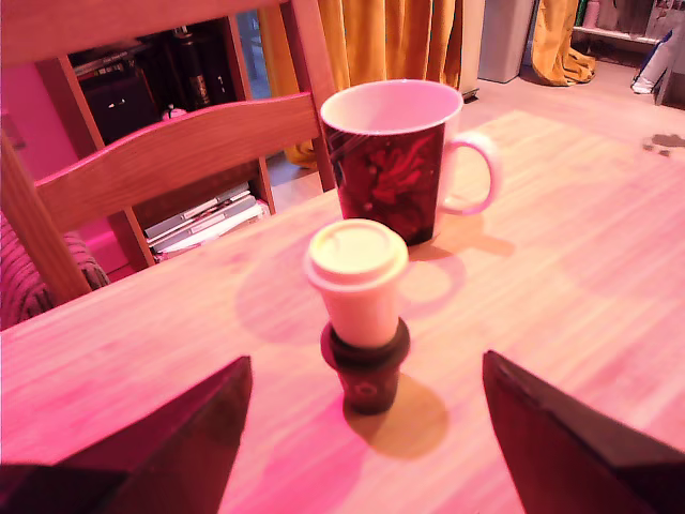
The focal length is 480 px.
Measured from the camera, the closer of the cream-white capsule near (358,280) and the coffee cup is the cream-white capsule.
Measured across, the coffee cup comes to 8.9 centimetres.
